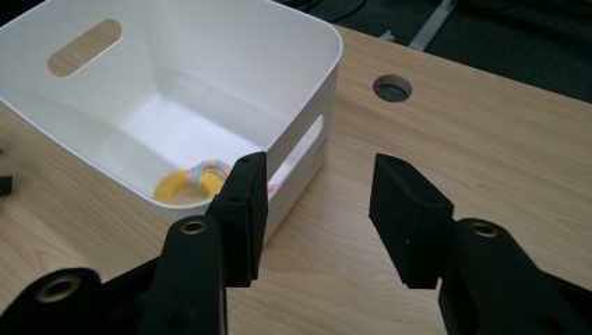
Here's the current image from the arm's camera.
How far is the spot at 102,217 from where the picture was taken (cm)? 31.8 centimetres
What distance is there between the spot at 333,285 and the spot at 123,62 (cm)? 32.7 centimetres
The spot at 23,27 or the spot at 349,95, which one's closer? the spot at 23,27
